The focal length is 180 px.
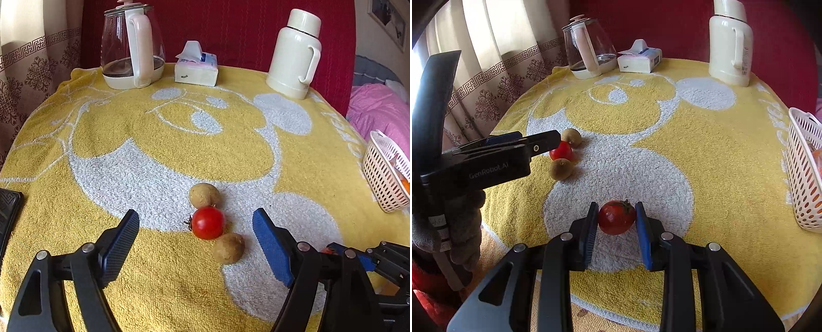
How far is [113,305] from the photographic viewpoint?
0.094 metres

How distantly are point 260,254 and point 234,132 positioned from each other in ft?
0.573

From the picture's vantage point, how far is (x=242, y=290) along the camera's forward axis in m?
0.119

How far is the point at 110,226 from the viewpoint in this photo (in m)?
0.142

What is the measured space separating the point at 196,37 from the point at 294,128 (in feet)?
2.454

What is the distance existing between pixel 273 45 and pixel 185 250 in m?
1.029

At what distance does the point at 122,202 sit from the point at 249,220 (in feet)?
0.419

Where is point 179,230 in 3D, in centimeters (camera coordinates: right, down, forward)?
(-2.2, 5.8, 15.3)

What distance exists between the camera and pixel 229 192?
0.188m

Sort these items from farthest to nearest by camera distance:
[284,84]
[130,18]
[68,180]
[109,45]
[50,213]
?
[284,84]
[109,45]
[130,18]
[68,180]
[50,213]

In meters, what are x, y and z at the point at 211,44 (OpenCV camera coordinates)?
(0.043, -0.615, 0.755)

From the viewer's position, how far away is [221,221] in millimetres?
142

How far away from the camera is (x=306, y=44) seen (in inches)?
11.67

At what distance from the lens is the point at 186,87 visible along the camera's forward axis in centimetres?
34.8

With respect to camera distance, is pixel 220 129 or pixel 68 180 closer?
pixel 68 180

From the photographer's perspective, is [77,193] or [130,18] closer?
[77,193]

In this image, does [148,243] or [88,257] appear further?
[148,243]

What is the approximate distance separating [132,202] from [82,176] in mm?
75

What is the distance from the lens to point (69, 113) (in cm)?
24.2

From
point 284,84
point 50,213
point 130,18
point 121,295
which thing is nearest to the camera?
point 121,295

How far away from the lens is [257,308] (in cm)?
10.7

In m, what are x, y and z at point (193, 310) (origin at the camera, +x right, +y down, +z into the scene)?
(-0.007, 0.111, 0.103)

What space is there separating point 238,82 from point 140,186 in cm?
35.7
